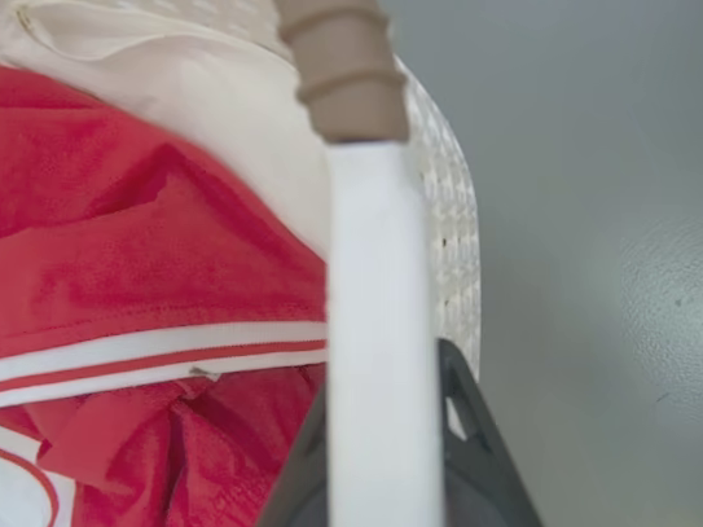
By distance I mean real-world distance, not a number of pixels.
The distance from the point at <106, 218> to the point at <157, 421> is 6cm.
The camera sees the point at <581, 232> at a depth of 21cm.
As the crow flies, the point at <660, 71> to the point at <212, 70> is 13cm.
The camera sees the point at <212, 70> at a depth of 17cm.
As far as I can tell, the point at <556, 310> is 21cm from the camera.
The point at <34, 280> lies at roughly 17cm from the camera.
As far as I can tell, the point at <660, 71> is 19cm from the camera.
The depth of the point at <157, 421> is 18cm.
